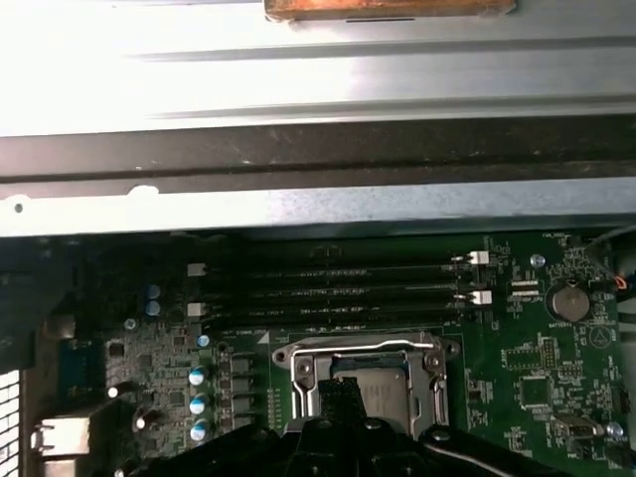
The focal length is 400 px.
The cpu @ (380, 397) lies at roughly 207 millimetres from the camera.
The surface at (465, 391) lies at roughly 216 millimetres from the camera.
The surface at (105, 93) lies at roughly 248 millimetres from the camera.
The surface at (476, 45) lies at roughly 253 millimetres from the camera.
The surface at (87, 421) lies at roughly 184 millimetres from the camera.
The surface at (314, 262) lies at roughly 219 millimetres from the camera.
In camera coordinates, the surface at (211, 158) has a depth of 71 millimetres.
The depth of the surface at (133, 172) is 71 millimetres.
